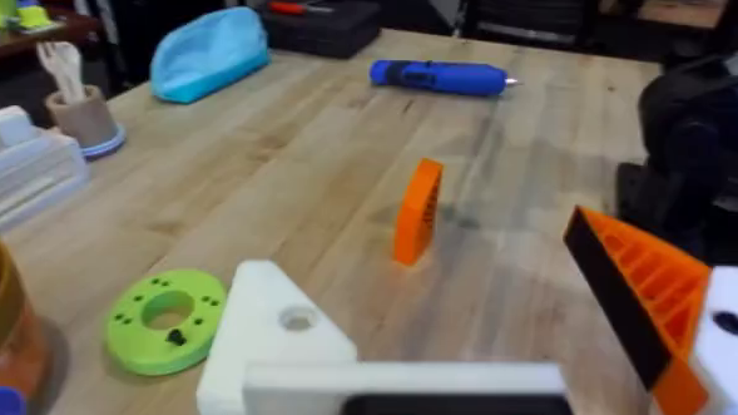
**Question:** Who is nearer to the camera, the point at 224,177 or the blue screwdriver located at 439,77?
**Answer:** the point at 224,177

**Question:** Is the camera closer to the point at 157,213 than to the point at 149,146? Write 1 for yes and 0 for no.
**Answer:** 1

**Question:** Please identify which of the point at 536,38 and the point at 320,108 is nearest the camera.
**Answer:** the point at 320,108

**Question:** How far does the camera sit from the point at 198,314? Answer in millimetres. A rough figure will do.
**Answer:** roughly 336 mm

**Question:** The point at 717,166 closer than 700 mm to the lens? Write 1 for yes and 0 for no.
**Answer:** 1

